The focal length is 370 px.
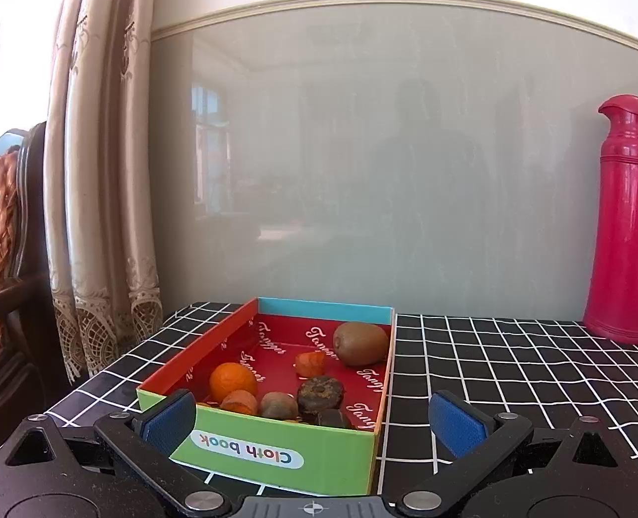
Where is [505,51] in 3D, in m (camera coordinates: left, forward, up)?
(-0.313, 0.504, 0.363)

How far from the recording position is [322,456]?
0.197 meters

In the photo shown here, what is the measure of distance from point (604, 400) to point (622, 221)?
0.293 meters

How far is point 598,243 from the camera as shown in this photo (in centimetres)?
47.4

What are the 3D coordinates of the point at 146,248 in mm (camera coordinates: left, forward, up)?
(304, 612, 25)

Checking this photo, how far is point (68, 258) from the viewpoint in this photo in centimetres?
53.8

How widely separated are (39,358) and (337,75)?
0.768 metres

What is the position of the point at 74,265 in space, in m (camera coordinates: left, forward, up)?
(0.411, 0.530, 0.001)

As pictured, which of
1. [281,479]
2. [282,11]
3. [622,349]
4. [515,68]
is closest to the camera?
[281,479]

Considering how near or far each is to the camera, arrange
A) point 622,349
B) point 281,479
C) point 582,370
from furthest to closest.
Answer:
point 622,349 > point 582,370 > point 281,479

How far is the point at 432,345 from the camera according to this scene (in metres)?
0.450

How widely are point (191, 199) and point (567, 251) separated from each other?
26.80 inches

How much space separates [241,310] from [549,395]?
1.147 feet

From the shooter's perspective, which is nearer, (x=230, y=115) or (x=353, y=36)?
(x=353, y=36)

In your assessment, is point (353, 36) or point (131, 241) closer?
point (353, 36)

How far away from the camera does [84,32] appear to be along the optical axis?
463 millimetres

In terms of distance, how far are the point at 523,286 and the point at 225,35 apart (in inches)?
27.47

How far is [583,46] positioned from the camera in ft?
1.516

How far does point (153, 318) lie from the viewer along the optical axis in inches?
24.70

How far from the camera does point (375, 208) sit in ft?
1.964

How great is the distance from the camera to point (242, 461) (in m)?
0.212

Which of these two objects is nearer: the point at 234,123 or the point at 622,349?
the point at 622,349

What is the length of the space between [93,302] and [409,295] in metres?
0.538
